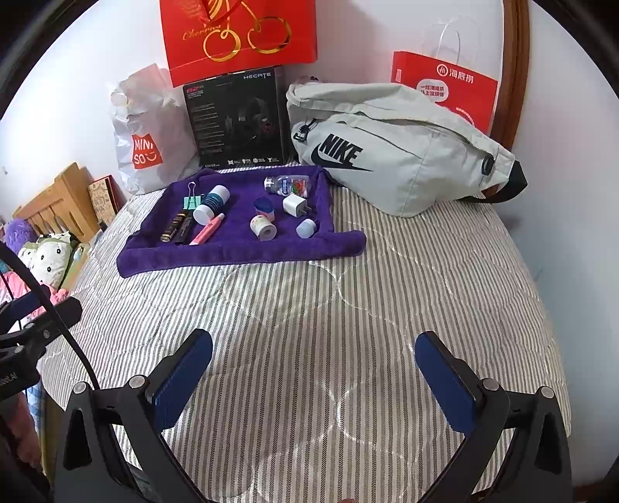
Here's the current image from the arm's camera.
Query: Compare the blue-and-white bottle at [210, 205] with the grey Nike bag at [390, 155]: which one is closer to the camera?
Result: grey Nike bag
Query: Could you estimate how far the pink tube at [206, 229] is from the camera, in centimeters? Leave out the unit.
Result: 35.3
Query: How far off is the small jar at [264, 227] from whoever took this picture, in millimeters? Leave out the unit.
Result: 328
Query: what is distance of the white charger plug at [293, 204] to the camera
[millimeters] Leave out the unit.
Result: 362
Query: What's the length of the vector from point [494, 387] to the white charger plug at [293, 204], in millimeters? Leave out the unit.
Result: 346
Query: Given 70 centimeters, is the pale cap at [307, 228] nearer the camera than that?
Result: yes
